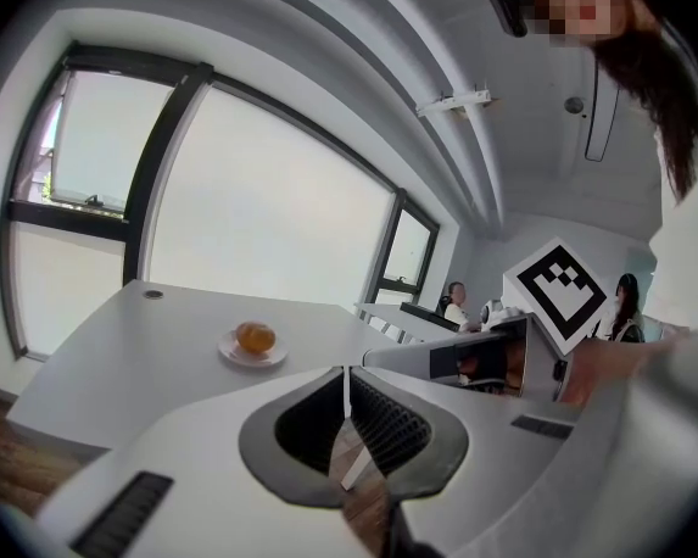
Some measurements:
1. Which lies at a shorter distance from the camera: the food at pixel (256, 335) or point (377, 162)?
food at pixel (256, 335)
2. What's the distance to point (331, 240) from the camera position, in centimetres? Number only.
127.3
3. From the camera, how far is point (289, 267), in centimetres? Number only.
112.3
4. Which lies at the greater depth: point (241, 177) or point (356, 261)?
point (356, 261)
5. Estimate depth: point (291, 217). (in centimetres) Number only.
104.4
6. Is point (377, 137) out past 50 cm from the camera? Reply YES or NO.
YES
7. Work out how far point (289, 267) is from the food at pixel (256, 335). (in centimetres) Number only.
83.4
